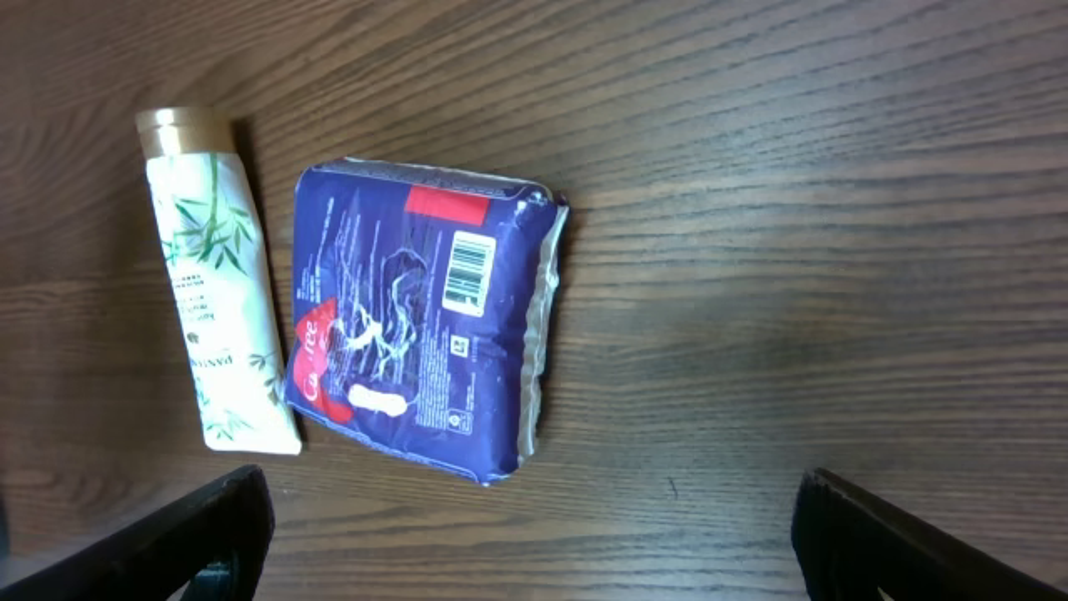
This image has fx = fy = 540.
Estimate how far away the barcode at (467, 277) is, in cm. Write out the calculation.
Actual size ≈ 3.3 cm
Endpoints: (460, 313), (476, 234)
Apparent size = √((476 − 460)² + (313 − 234)²) = 81 px
Distance = focal length × actual size / apparent size = 540 × 3.3 / 81 = 22.0 cm
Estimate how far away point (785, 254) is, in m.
0.23
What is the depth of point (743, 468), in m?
0.24
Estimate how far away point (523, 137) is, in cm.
26.9
